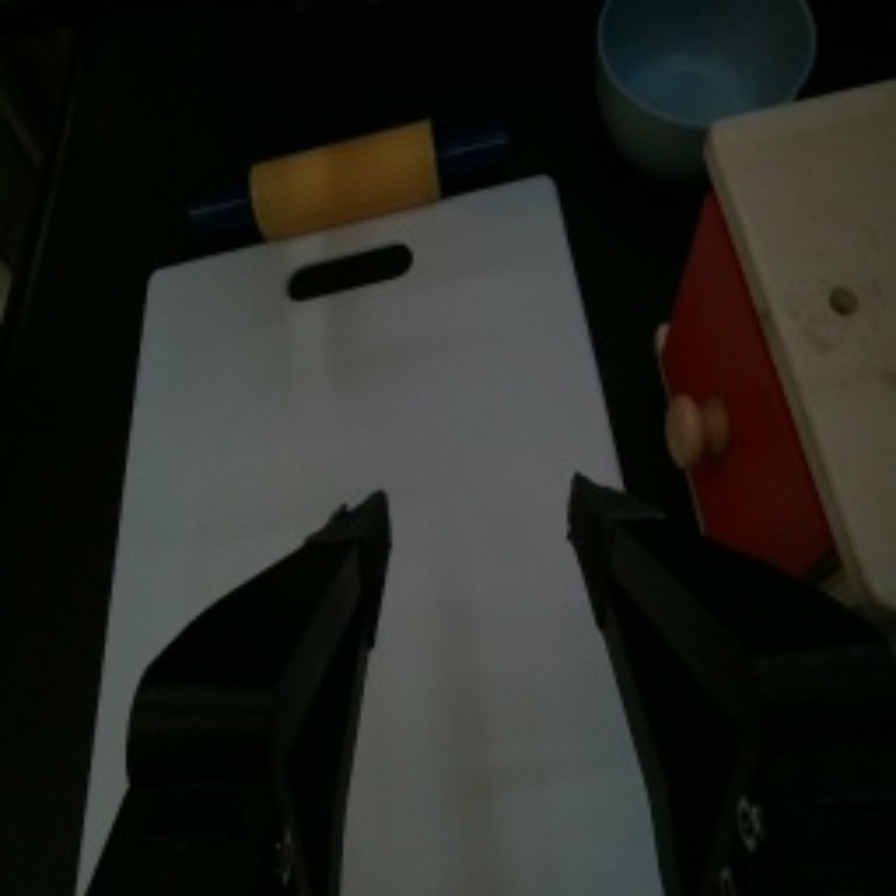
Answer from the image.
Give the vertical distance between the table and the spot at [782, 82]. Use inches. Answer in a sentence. Relative to the table, the height of the spot at [782, 82] is 1.1in.
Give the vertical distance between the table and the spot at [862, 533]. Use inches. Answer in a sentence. The spot at [862, 533] is 3.9in above the table.
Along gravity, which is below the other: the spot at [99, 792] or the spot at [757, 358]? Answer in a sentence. The one that's lower is the spot at [99, 792].
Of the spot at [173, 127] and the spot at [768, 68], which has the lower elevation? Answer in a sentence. Of the spot at [173, 127] and the spot at [768, 68], the spot at [173, 127] is lower.
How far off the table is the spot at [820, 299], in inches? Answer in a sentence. Measured up from the table, the spot at [820, 299] is at 4.0in.
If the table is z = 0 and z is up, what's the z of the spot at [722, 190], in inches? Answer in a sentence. Measured up from the table, the spot at [722, 190] is at 3.8in.
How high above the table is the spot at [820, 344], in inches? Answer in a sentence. The spot at [820, 344] is 4.0in above the table.
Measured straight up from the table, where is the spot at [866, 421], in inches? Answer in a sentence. Relative to the table, the height of the spot at [866, 421] is 4.0in.
